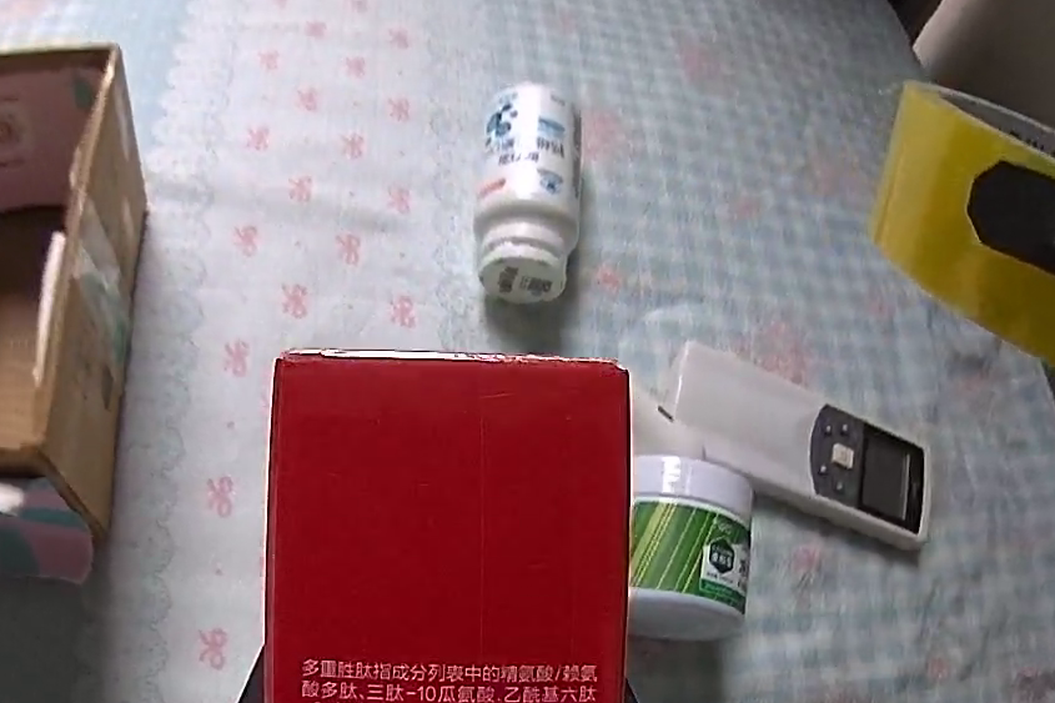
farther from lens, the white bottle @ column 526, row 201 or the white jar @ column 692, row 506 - The white bottle
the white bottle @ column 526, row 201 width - 4.6 cm
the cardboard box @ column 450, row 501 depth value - 8.7 cm
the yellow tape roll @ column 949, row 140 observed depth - 13.0 cm
